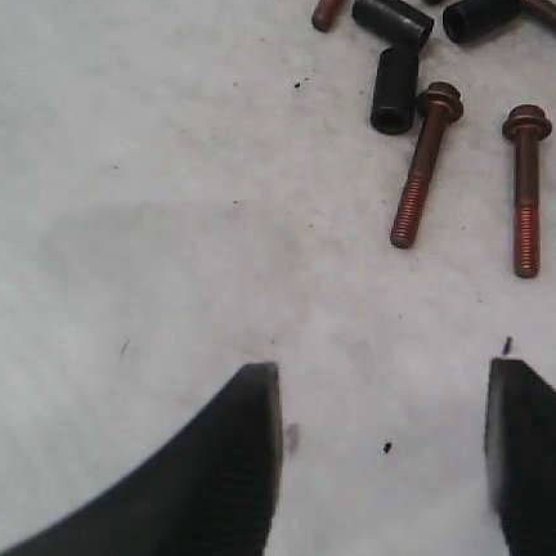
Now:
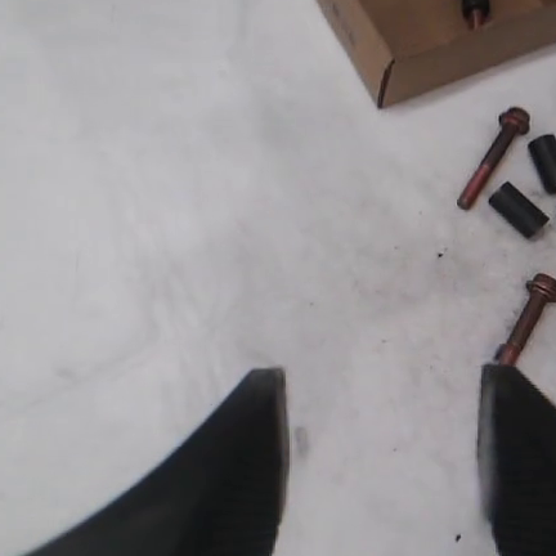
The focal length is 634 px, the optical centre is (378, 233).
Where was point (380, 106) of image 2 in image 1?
out of view
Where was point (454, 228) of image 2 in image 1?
[313, 54]
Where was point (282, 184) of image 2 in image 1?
[52, 22]
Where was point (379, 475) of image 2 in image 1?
hidden
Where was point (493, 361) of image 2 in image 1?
[395, 205]
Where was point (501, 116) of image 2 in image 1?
out of view
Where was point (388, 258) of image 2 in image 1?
[224, 98]
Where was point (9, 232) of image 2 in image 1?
out of view
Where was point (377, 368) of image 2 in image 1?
[231, 239]
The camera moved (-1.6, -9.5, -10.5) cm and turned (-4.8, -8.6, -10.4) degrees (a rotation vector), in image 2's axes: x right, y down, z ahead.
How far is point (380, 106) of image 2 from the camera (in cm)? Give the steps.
Same point in image 1: out of view, so can't triangulate
Depth ≈ 38.5 cm
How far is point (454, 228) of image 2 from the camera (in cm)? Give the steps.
Same point in image 1: (313, 54)
Lens distortion: small
Corrected for the turn = (313, 54) rotated by (4.8, 8.6, 10.4) degrees = (447, -5)
Disparity in y = -5 − 228 = -233 px
Pixels from centre = -5 − 233 = -238 px
Depth = (focal length × move down − pixels from centre × move ahead) ÷ disparity = (634 × (-9.5) − (-238) × (-10.5)) ÷ (-233) = (-6023 − 2499) ÷ (-233) = -8522 ÷ (-233) = 36.6 cm
